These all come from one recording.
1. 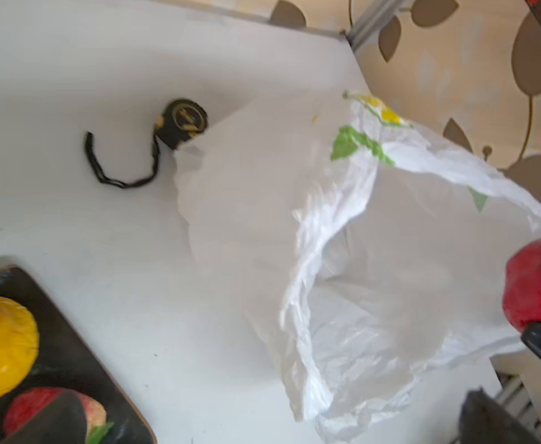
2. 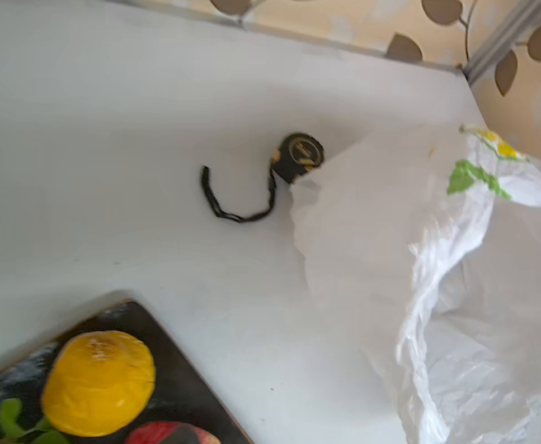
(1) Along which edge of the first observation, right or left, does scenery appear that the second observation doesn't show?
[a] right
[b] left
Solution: a
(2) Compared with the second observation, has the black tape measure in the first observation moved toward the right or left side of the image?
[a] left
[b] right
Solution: a
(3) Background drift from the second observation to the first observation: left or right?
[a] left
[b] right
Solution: a
